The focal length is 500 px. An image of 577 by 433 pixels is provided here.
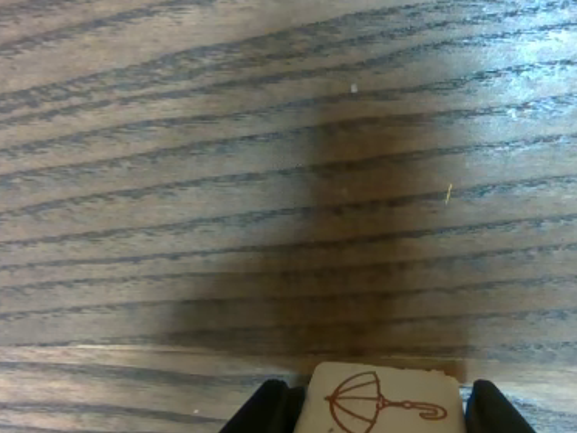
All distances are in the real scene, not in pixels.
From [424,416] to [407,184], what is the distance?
43mm

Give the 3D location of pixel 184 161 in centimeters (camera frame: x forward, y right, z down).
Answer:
(10.6, -2.0, -1.1)

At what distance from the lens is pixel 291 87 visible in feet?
0.32

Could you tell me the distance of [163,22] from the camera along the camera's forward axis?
0.10 meters

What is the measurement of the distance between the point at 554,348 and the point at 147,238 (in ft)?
0.29

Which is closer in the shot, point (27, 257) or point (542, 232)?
point (542, 232)

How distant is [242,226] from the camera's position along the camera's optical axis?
0.10 meters

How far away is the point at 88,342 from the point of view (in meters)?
0.12

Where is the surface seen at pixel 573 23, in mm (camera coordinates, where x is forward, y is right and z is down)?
(85, 51, -35)

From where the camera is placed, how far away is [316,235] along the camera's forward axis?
0.10m

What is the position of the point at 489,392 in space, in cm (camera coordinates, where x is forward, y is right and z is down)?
(8.2, 3.5, 3.0)

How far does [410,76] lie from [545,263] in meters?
0.04

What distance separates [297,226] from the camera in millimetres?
103

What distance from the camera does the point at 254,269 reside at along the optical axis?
0.348 ft

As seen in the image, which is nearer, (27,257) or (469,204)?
(469,204)

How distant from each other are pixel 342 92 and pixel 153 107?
3.8 centimetres

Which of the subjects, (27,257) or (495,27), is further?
(27,257)

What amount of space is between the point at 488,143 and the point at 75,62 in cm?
8.2

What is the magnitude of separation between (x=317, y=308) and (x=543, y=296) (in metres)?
0.05

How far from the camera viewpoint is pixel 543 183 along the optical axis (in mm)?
91

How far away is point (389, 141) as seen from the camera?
0.10 metres
